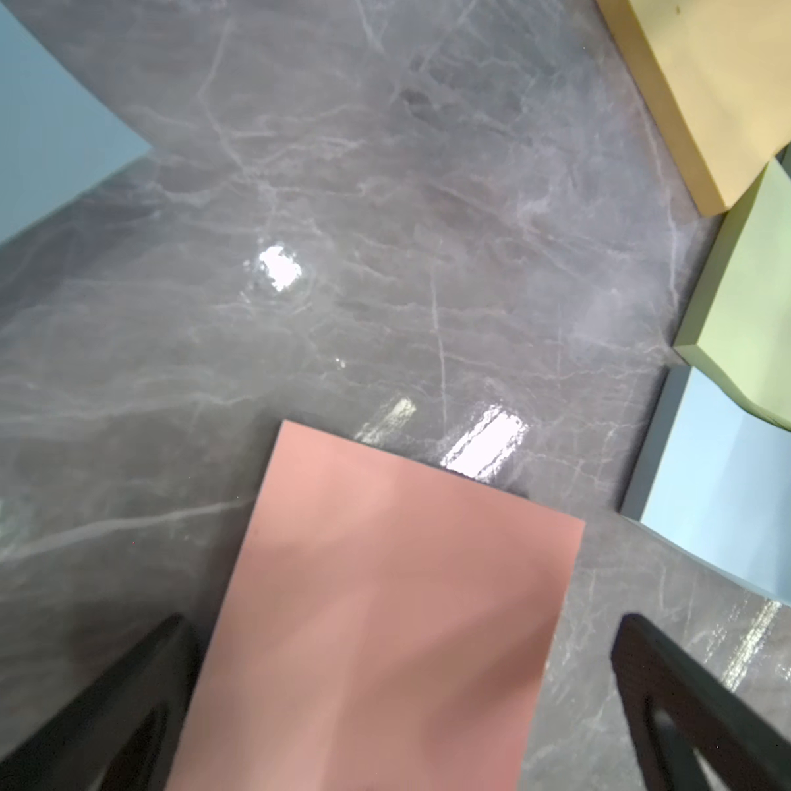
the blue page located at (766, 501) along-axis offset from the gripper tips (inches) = 2.3
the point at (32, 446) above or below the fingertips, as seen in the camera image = above
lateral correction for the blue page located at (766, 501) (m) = right: 0.125
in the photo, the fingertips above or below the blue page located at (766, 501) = below
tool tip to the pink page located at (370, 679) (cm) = 1.2
